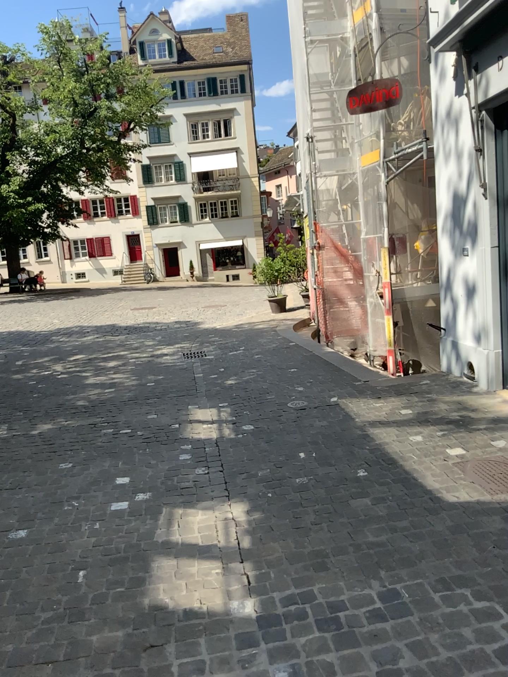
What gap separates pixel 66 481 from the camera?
386cm

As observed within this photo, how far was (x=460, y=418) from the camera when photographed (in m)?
4.45

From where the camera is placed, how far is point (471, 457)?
363cm

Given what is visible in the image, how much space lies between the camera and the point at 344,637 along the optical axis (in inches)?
83.0

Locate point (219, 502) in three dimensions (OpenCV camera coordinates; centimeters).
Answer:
(-21, 99, 338)

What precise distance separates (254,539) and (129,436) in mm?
2095

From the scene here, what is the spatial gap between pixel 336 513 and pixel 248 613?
926 millimetres

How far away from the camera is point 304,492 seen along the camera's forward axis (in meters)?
3.41

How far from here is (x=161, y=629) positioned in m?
2.25

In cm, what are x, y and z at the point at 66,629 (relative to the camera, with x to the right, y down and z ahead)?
(-77, 119, 229)

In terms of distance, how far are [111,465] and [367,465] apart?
182 cm

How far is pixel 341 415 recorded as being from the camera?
482cm

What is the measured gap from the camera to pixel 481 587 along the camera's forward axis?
2303 millimetres

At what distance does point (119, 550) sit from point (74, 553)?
9.2 inches

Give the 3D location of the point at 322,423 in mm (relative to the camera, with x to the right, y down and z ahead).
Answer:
(558, 714, 4652)

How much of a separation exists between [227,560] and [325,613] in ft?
2.08

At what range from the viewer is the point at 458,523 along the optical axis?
9.25 ft
